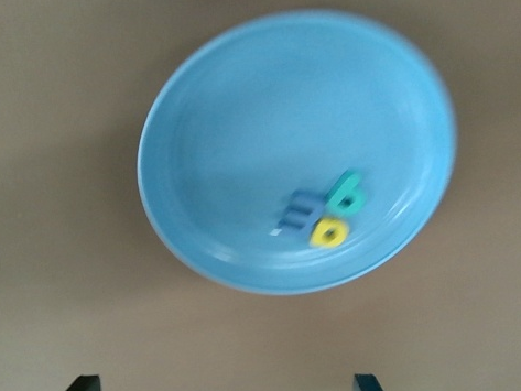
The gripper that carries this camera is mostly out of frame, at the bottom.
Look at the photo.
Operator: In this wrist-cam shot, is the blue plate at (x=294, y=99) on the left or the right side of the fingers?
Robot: Should be right.
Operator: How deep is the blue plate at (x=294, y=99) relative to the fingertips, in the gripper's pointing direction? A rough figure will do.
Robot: 4 in along the approach axis.
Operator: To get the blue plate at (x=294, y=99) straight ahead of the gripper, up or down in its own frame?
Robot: You'd move up.
